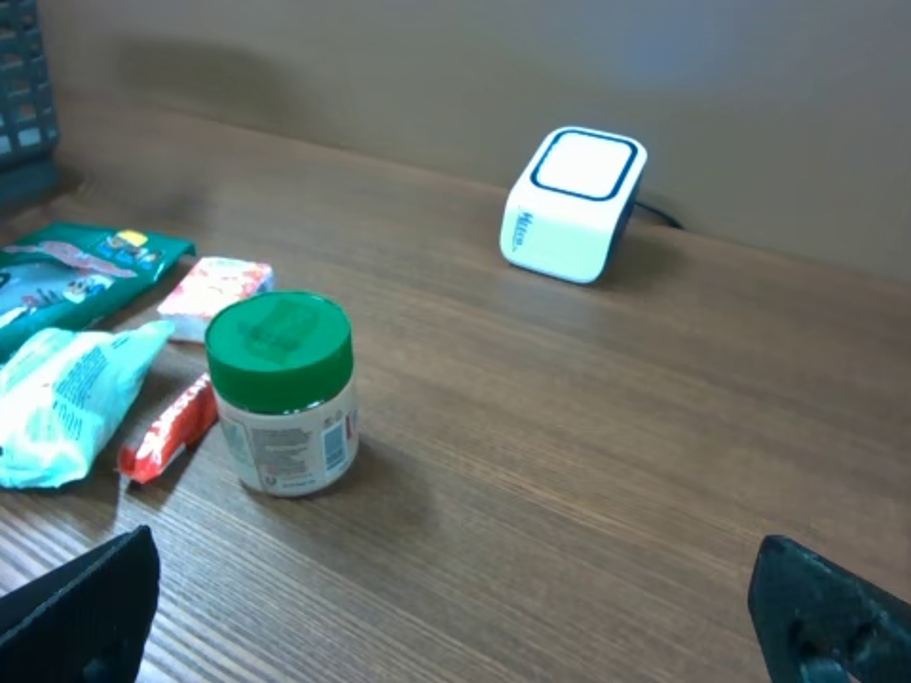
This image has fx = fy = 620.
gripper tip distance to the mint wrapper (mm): 436
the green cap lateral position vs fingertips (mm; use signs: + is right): -80
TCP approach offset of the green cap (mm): 177
